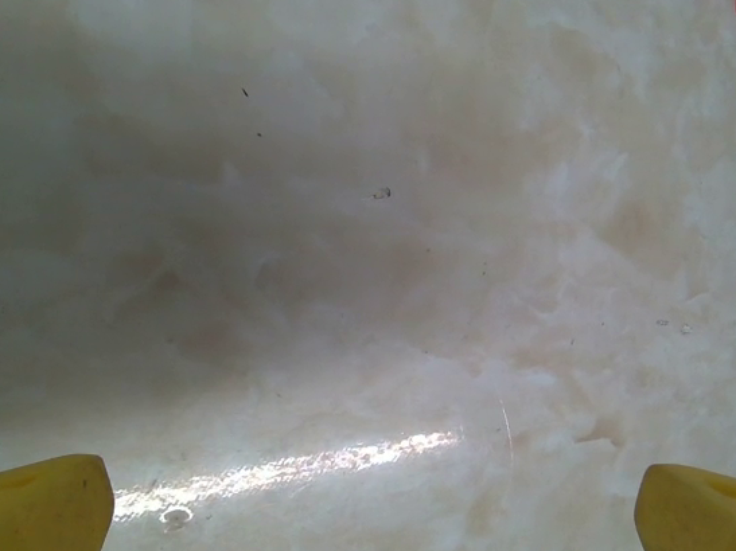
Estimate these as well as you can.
What is the true 3D distance from the spot at pixel (635,118) to the spot at pixel (658,227)? A rough figure will do. Answer: ~0.04 m
Which one's nearer, the spot at pixel (156,487) or the spot at pixel (576,497)? Answer: The spot at pixel (156,487)
The spot at pixel (174,136) — depth? A rough figure will do. Answer: ~0.13 m
how far away is the spot at pixel (658,227) from the camera in this shot
A rough figure will do. Answer: ~0.21 m
From where the camera stands, is the spot at pixel (635,118) or the spot at pixel (19,235) closer? Answer: The spot at pixel (19,235)
How far is the spot at pixel (590,77) from where the picture was taken? A rough figure will do. Answer: ~0.19 m
